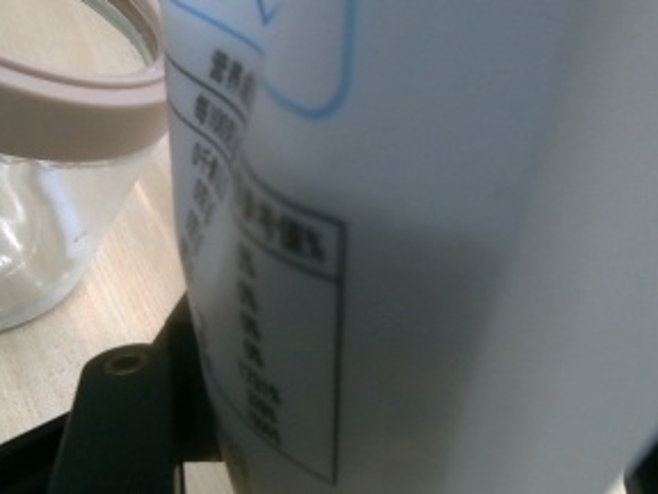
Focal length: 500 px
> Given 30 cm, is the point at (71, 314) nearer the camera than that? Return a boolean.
True
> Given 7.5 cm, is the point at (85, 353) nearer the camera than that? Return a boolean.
False
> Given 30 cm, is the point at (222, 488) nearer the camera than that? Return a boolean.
True
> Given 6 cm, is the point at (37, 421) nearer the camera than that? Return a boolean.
False
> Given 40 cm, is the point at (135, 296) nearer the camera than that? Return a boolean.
True
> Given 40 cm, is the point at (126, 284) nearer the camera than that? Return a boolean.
True
